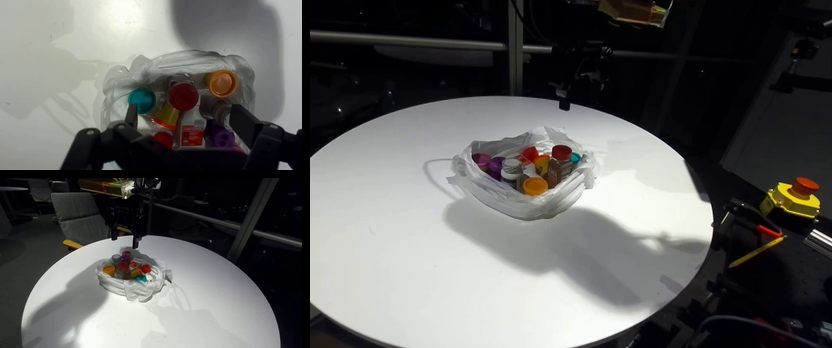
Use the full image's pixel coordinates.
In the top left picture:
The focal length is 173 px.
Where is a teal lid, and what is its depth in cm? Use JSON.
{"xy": [141, 100], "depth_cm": 31.3}
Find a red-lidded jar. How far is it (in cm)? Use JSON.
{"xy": [184, 96], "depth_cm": 28.1}
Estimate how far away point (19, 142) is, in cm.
39.7
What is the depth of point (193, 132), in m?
0.35
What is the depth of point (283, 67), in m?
0.36
